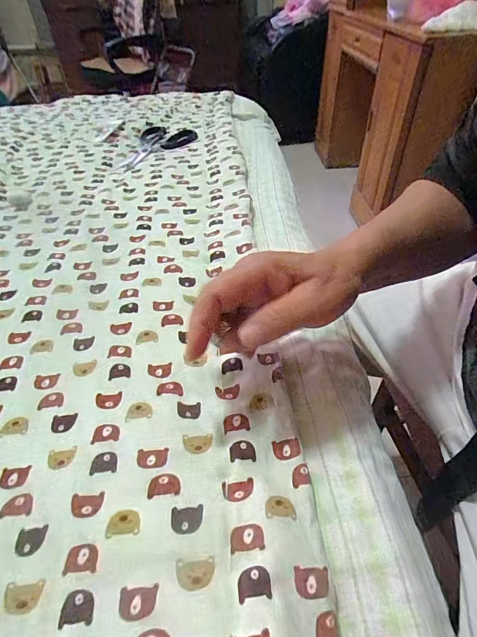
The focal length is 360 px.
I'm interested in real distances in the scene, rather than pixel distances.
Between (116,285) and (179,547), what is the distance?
240 mm

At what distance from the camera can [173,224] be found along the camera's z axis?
16.91 inches

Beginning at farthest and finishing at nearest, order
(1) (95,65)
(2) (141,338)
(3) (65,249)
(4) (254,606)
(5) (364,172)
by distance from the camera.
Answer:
(1) (95,65), (5) (364,172), (3) (65,249), (2) (141,338), (4) (254,606)

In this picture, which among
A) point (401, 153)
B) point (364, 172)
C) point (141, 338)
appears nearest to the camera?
point (141, 338)

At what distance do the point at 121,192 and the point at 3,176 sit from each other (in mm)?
203

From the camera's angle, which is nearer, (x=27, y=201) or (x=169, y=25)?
(x=27, y=201)

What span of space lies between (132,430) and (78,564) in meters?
0.076

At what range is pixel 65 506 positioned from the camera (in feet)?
0.687

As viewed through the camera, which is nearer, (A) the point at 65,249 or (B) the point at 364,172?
(A) the point at 65,249

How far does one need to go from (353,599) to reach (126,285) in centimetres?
29.3

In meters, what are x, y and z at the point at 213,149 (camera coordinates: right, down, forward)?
(-0.042, -0.282, 0.594)

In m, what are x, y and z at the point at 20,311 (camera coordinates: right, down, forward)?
(-0.200, -0.006, 0.328)

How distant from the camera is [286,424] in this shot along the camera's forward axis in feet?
0.809

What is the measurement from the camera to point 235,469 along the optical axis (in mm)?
225

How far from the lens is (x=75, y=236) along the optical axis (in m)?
0.416

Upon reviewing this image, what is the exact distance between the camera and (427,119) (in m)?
1.016

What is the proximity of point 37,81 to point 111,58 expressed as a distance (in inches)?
34.30

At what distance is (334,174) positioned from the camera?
1.865 m

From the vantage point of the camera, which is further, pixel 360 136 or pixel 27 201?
pixel 360 136

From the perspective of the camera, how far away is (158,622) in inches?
6.61

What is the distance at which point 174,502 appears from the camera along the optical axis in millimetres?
206

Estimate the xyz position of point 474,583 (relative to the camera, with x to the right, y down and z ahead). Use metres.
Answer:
(0.176, 0.198, 0.271)

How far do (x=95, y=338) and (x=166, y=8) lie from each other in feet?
7.216
